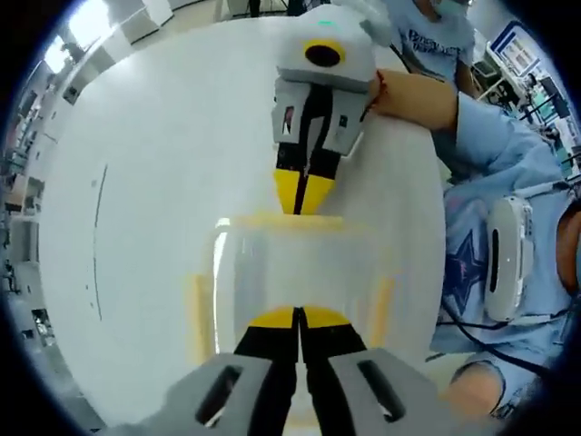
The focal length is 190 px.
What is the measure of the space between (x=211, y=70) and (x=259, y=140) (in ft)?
0.65

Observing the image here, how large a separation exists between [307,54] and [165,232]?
238mm

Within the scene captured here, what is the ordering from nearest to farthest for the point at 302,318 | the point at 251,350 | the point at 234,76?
the point at 251,350 < the point at 302,318 < the point at 234,76

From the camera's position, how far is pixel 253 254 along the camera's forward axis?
0.651ft

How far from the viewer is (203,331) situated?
18.1cm

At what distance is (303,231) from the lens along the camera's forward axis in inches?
8.02

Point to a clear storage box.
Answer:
(300,272)

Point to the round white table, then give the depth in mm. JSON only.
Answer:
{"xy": [154, 227], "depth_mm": 198}

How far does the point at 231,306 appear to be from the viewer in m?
0.19

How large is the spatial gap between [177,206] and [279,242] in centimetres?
13.3

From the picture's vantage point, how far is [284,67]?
119 mm

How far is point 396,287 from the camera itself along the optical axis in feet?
0.65

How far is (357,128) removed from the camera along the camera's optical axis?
14.1 centimetres

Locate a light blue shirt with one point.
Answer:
[508,163]

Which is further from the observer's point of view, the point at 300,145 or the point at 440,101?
the point at 440,101

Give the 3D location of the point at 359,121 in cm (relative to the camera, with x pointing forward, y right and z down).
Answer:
(14.0, 5.4, -8.1)

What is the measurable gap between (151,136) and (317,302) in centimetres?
33.4

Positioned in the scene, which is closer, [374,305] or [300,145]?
[300,145]

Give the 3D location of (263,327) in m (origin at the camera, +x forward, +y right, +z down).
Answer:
(0.080, -0.015, 0.053)

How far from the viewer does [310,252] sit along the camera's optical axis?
201 millimetres
